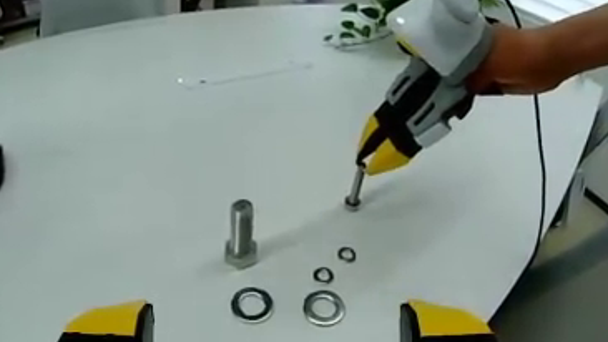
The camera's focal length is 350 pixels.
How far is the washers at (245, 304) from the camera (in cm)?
30.0
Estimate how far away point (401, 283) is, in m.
0.309
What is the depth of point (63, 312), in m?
0.249
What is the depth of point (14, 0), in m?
3.228
